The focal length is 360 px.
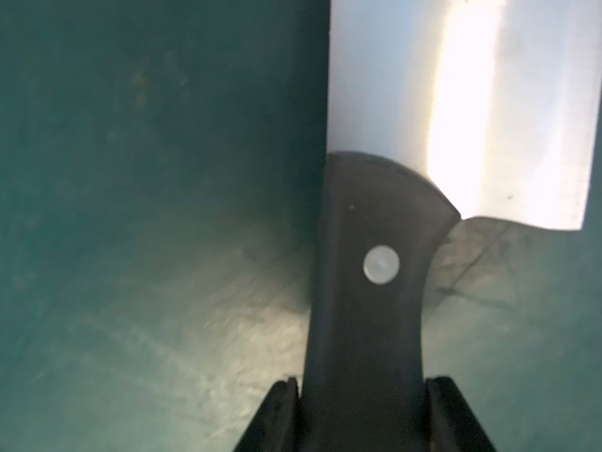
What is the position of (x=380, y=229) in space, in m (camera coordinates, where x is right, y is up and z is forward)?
(0.017, -0.001, 0.074)

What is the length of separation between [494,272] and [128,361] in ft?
0.395

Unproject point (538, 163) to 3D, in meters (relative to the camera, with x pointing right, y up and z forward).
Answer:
(0.062, 0.015, 0.086)

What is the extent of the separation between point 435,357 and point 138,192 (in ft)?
0.343

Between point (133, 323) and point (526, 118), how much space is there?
5.02 inches

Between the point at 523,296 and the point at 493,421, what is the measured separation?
44 mm

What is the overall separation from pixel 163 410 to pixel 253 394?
0.100 feet

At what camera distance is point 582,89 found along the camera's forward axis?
8.4 centimetres

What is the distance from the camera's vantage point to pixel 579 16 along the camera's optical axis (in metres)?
0.080

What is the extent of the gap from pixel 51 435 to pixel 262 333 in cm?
7.9

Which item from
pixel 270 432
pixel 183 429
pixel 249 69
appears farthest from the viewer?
pixel 183 429

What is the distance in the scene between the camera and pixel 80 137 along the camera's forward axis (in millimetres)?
110

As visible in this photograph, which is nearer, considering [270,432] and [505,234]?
[270,432]

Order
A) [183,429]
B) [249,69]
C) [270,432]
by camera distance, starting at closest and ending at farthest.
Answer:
[270,432]
[249,69]
[183,429]

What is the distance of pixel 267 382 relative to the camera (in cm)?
12.5

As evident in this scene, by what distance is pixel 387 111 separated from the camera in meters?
0.080

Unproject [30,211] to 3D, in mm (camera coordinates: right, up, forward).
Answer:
(-77, 4, 116)

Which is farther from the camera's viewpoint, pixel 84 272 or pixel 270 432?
pixel 84 272

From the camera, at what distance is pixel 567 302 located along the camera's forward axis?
0.109m

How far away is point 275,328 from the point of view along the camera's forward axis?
120 millimetres

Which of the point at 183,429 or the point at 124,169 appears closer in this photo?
the point at 124,169

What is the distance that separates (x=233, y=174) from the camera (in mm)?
109

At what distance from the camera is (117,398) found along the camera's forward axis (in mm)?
130
